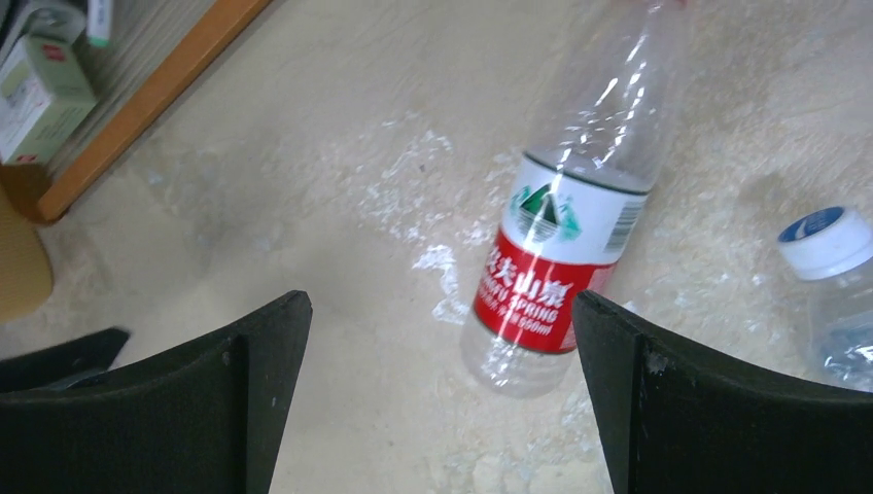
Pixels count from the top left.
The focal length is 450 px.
In this image, the bottle seen at <508, 350> sits on the gripper's right.
The straight-line distance between the gripper tips and the red label seen at <531, 285> is 7.6 cm.
The forward distance from the fingertips along the gripper's axis to the blue label seen at <823, 218> is 4.2 cm.
The forward offset of the bottle seen at <508, 350> from the gripper's fingertips along the gripper's axis is 2.3 cm.
With respect to the fingers, the blue label seen at <823, 218> is located on the right.
